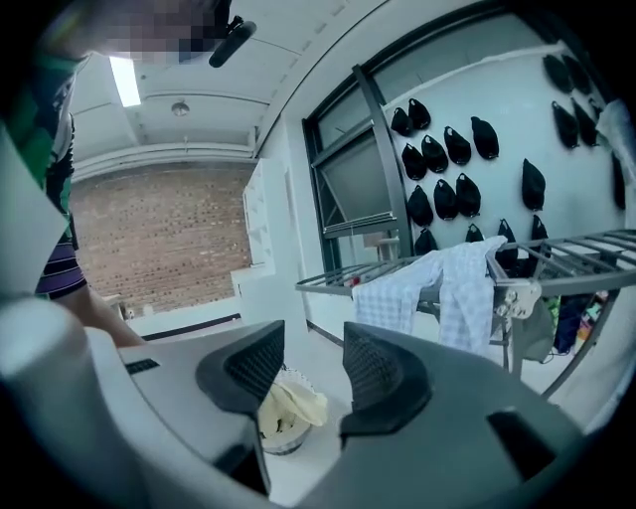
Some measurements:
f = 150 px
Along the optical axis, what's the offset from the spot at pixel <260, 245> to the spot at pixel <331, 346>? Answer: Something like -0.98 meters.
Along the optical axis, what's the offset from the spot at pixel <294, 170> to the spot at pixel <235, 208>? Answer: Something like 0.69 meters.
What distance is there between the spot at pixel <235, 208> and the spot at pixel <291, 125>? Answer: That's roughly 1.51 meters.
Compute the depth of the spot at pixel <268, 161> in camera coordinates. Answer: 1.41 meters from the camera.
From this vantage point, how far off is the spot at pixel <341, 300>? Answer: 1.46 meters, roughly.
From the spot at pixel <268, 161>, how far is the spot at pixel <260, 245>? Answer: Just about 1.27 meters.
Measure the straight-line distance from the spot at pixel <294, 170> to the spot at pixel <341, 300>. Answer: Somewhere around 1.49 meters.
